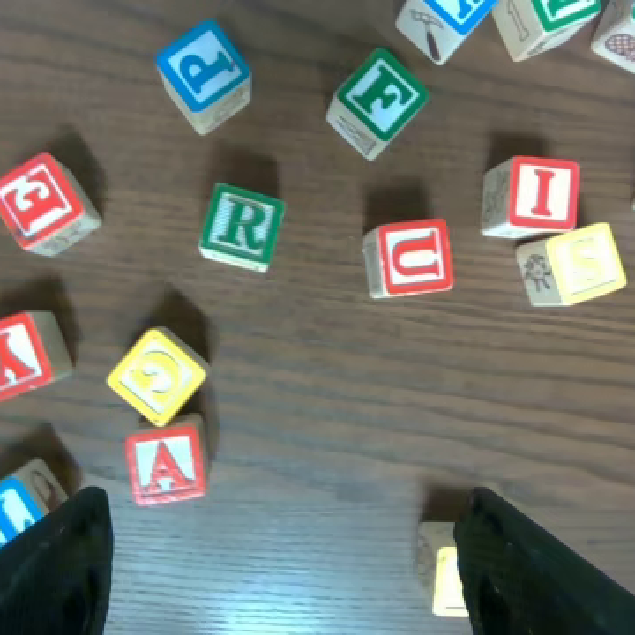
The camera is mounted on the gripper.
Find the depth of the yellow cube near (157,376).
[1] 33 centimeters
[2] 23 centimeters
2

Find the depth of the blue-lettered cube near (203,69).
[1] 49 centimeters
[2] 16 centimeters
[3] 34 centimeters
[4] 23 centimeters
4

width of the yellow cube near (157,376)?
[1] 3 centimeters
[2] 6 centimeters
1

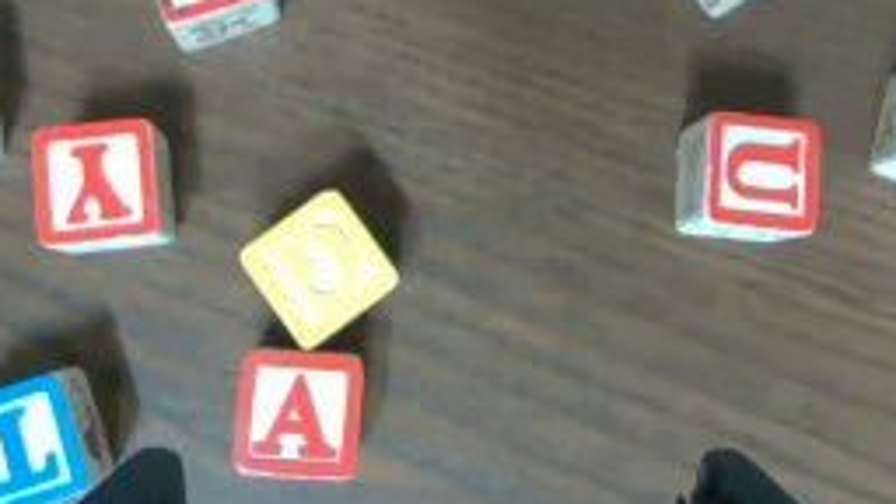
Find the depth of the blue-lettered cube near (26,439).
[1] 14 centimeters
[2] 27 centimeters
2

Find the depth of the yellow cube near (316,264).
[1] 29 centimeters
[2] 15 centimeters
1

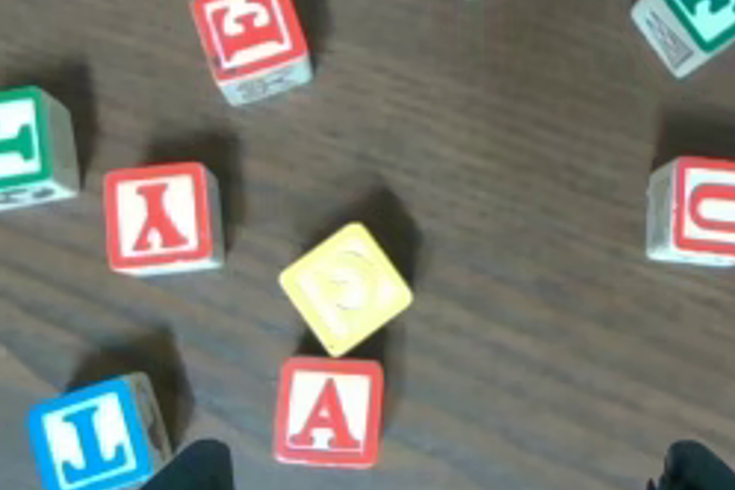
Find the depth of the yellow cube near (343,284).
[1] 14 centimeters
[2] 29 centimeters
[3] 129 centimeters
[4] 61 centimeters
2

